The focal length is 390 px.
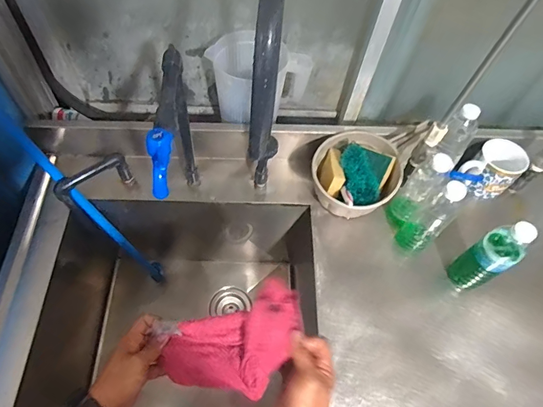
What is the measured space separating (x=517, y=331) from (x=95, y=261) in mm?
972

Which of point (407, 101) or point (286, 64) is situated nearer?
point (286, 64)

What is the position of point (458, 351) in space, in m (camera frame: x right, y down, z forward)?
(0.353, 0.281, 0.791)

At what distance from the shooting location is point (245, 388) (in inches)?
20.23

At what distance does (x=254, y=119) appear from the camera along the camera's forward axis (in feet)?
1.33

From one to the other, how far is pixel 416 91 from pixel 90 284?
3.076 ft

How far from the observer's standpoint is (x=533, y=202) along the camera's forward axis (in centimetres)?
99.2

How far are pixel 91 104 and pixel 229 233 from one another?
0.51 metres

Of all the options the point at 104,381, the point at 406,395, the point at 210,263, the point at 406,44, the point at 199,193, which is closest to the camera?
the point at 104,381

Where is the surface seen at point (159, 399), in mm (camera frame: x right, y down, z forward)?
(-288, 499, 1006)

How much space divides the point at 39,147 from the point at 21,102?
10.6 cm

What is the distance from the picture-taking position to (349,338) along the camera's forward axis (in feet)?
2.41

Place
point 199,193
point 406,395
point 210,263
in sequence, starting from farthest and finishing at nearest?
point 210,263, point 199,193, point 406,395

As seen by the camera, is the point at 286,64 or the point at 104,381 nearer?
the point at 104,381

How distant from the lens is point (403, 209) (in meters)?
0.87

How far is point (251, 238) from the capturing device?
115.4 centimetres

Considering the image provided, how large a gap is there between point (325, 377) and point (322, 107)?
0.62 meters

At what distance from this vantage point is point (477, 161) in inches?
32.98

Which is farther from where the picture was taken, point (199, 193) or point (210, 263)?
point (210, 263)

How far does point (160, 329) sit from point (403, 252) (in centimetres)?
52.8

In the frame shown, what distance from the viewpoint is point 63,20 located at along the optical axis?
2.398 ft

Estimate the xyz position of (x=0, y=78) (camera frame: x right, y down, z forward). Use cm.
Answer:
(-57.0, -26.3, 78.1)

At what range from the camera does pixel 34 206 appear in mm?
789
